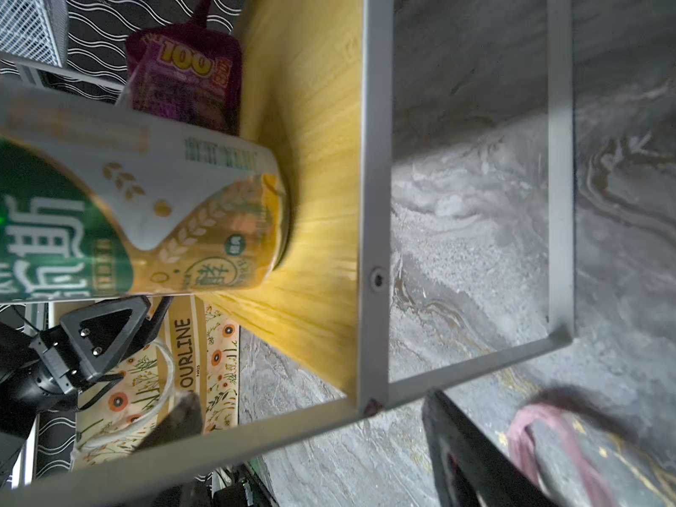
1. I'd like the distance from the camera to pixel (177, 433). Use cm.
7.3 cm
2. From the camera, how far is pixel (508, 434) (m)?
0.208 m
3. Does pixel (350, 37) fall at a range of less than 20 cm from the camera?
yes
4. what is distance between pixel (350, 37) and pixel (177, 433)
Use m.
0.122 m
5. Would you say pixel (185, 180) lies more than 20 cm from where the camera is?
no
